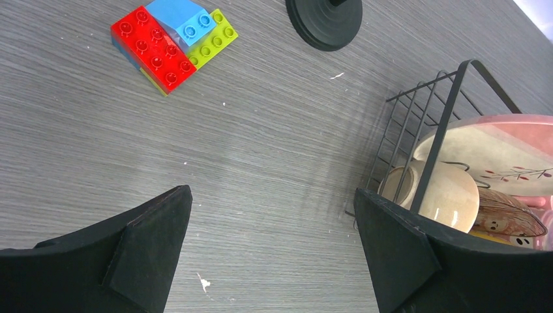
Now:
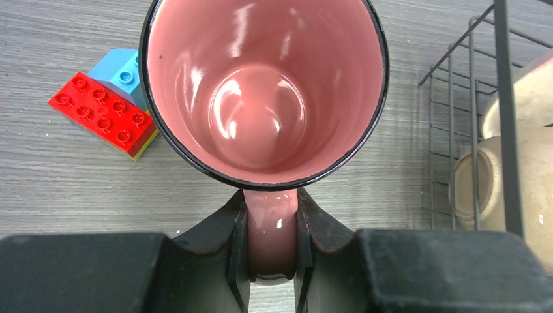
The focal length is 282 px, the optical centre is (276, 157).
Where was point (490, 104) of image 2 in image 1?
[428, 135]
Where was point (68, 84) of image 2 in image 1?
[131, 14]
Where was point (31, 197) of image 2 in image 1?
[67, 101]
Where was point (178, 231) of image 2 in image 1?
[185, 163]
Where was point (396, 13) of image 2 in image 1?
[393, 34]
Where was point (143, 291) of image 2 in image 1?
on the gripper
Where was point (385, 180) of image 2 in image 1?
[340, 165]
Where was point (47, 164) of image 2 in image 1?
[84, 75]
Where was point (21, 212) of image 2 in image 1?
[57, 112]
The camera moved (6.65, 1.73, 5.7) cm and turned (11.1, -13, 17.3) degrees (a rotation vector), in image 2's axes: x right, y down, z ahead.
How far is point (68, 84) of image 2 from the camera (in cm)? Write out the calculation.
Match in image 1: (131, 14)
Lens distortion: small
With the camera's turn undone = (131, 14) rotated by (-11.1, 13, -17.3) degrees = (187, 119)
Shift in x = 187 - 68 = 119 px
Pixels from centre = 187 - 276 = -89 px
Depth = (focal length * move right - pixels from centre * move ahead) / shift = (282 * 6.65 - (-89) * 5.7) / 119 = (1875.3 - (-507.3)) / 119 = 2382.6 / 119 = 20.0 cm
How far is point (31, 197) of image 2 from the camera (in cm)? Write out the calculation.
Match in image 1: (67, 101)
Lens distortion: small
With the camera's turn undone = (67, 101) rotated by (-11.1, 13, -17.3) degrees = (154, 207)
Shift in x = 154 - 31 = 123 px
Pixels from centre = 154 - 276 = -122 px
Depth = (focal length * move right - pixels from centre * move ahead) / shift = (282 * 6.65 - (-122) * 5.7) / 123 = (1875.3 - (-695.4)) / 123 = 2570.7 / 123 = 20.9 cm
